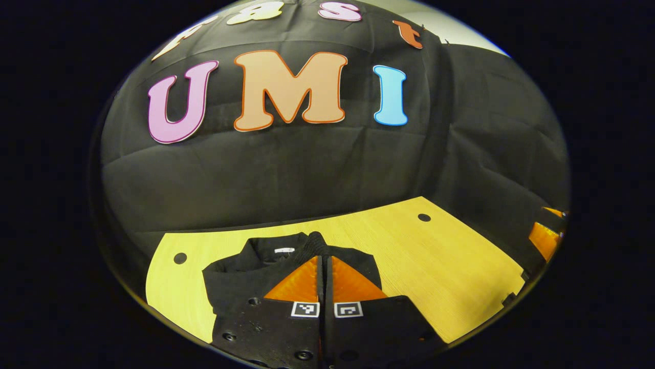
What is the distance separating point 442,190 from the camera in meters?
0.586

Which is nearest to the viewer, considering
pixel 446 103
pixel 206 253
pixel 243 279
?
pixel 243 279

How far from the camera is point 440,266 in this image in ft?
0.981

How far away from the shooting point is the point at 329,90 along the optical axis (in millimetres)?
416

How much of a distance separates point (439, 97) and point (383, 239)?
2.153ft

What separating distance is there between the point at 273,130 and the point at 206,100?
9.87 inches

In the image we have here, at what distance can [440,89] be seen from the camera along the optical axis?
42.2 centimetres

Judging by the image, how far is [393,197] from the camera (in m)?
0.642

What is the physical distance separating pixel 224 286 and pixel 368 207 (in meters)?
0.591

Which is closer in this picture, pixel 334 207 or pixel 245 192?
pixel 245 192

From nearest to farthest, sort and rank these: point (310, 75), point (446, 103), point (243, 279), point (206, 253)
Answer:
point (243, 279), point (206, 253), point (310, 75), point (446, 103)

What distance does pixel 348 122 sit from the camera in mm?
486

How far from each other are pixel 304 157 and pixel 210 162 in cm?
30.4

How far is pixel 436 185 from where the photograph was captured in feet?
2.008

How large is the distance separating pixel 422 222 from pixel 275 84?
687 mm

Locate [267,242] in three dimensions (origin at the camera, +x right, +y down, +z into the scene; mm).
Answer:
(-157, 167, 385)

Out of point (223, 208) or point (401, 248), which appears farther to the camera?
point (223, 208)

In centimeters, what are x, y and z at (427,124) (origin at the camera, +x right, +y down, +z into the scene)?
(39.1, -27.7, 50.4)

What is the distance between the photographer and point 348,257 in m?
0.358

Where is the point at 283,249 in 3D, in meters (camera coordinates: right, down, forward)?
(-0.111, 0.181, 0.370)

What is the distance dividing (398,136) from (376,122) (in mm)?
100

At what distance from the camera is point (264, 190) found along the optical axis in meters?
0.492

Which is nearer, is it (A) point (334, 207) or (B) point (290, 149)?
(B) point (290, 149)
